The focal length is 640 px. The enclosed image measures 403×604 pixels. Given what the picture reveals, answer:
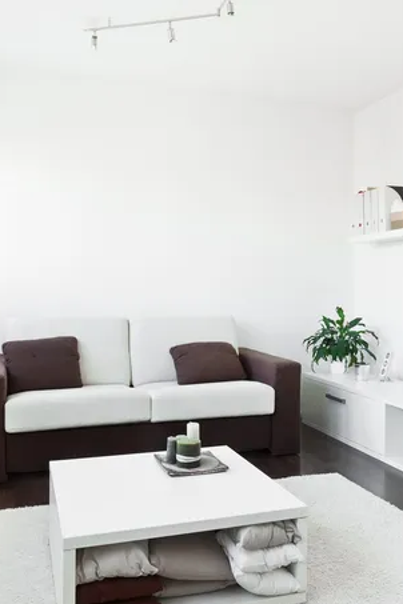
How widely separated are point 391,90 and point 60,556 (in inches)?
166

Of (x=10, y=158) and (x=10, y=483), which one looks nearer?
(x=10, y=483)

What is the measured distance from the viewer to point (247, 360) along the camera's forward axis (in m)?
4.66

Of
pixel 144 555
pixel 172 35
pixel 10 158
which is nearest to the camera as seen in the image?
pixel 144 555

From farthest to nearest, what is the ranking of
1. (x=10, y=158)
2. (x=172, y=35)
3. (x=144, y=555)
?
1. (x=10, y=158)
2. (x=172, y=35)
3. (x=144, y=555)

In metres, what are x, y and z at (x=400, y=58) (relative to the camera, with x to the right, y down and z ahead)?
(1.35, -1.66, 4.24)

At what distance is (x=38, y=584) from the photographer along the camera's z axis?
2.47m

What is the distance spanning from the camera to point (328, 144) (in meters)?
5.47

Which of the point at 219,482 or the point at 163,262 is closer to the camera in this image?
the point at 219,482

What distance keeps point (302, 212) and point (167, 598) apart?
370 cm

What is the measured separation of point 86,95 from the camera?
485 centimetres

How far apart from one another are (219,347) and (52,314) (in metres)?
1.27

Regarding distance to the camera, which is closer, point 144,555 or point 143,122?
point 144,555

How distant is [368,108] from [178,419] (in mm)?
3123

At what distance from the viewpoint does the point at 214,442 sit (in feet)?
13.6

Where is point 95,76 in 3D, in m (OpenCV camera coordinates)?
(-0.81, -1.71, 4.82)

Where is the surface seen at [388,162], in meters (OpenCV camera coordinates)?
(1.50, -1.12, 5.03)

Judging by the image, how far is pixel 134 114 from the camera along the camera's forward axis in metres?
4.96

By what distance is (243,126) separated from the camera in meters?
5.24

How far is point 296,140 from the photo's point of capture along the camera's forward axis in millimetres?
5377

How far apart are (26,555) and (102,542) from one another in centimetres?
80

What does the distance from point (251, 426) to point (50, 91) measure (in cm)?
285

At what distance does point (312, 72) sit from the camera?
4615mm
